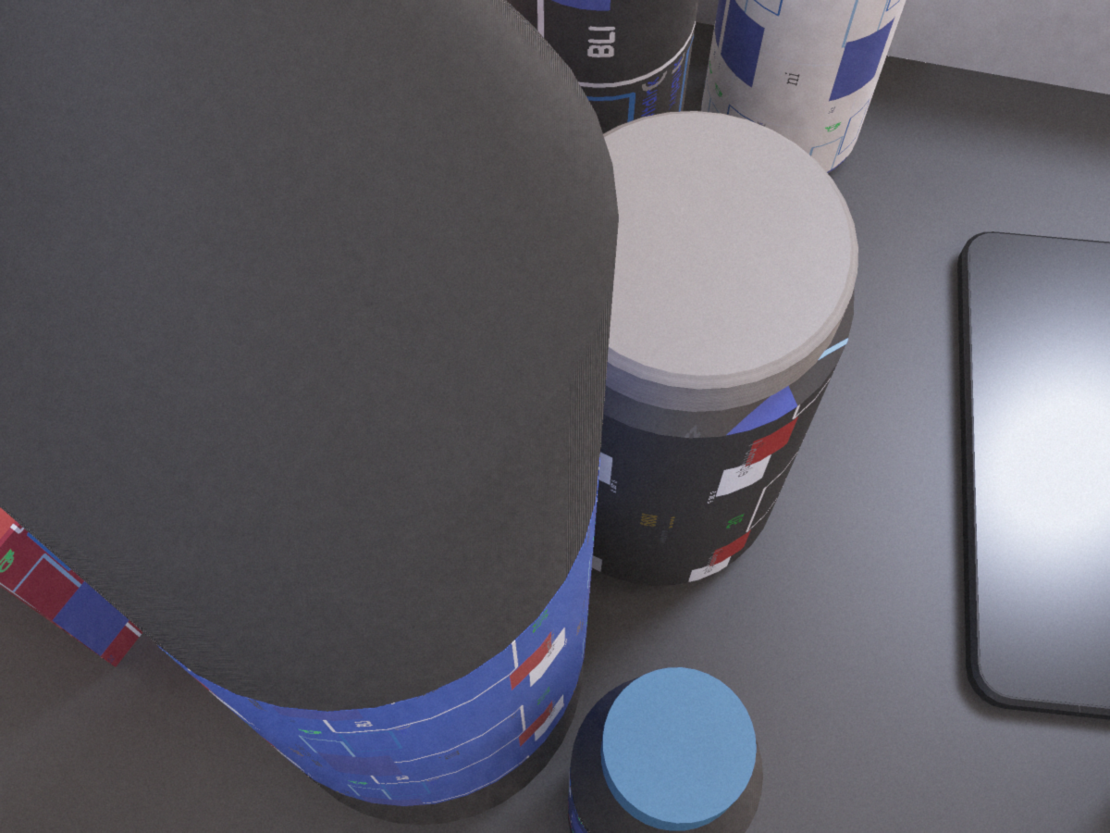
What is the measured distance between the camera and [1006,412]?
392 mm

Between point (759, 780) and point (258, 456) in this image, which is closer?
point (258, 456)

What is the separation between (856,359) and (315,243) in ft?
1.02

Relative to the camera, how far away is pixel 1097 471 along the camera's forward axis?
1.260 feet

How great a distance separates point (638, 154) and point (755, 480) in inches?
3.27

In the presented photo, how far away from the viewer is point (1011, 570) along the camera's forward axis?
37.2 cm

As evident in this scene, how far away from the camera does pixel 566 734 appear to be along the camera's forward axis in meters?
0.36

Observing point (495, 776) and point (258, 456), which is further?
point (495, 776)

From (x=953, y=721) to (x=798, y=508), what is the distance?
0.07 metres

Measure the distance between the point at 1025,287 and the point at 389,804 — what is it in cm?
24.8

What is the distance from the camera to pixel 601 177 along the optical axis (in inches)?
6.10

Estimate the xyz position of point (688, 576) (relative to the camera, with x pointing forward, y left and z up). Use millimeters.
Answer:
(367, -38, -45)

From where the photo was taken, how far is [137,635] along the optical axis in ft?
1.22

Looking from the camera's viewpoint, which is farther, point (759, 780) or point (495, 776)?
point (495, 776)

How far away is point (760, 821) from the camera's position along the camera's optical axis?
0.35 m

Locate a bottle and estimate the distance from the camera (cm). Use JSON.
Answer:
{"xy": [665, 759], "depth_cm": 25.4}

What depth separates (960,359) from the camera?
1.328ft

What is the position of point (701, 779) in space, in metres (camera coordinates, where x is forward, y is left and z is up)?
(0.253, -0.028, -0.070)
